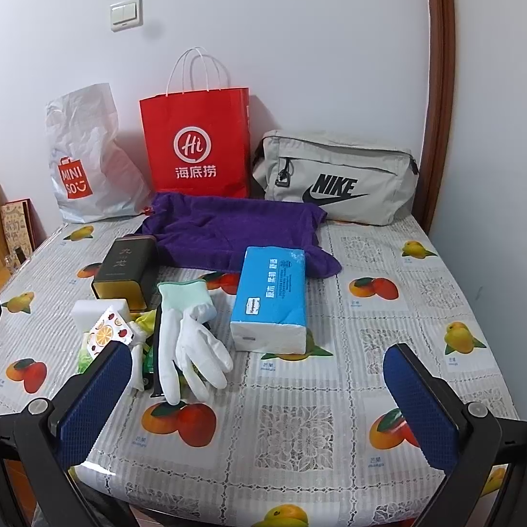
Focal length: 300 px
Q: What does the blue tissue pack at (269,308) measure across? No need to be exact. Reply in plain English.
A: To grasp the blue tissue pack at (269,308), the gripper must open about 0.08 m.
